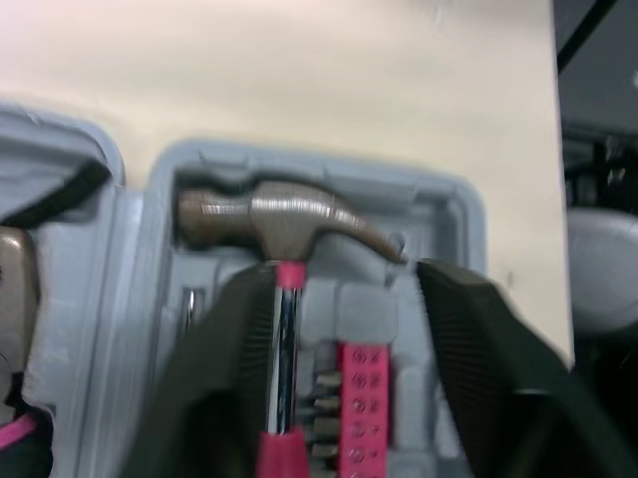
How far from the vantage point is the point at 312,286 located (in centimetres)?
13.6

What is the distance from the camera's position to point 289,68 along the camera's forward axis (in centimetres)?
16.5

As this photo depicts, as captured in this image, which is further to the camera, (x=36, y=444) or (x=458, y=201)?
(x=458, y=201)

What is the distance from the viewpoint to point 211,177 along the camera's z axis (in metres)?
0.133

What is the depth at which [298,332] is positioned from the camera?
131 millimetres

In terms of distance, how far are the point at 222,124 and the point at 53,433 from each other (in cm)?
11.6

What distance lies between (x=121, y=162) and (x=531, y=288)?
0.170 m

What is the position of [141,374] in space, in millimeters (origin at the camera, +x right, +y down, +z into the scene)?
(-54, 41, 117)

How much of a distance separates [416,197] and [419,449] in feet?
0.294

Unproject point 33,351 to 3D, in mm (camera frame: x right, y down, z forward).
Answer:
(-85, 33, 115)

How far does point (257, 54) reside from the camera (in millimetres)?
164

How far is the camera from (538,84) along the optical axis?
0.640 ft

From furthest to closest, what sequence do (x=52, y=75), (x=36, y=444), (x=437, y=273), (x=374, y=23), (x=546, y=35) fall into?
(x=546, y=35) > (x=374, y=23) > (x=52, y=75) > (x=36, y=444) > (x=437, y=273)

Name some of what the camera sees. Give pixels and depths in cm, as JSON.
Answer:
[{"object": "hammer", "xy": [279, 225], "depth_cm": 12.9}]

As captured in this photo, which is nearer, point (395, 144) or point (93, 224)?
point (93, 224)

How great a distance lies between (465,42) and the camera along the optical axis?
0.190 metres

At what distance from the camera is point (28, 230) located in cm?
12.1

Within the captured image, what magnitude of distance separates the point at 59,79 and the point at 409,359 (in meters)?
0.164
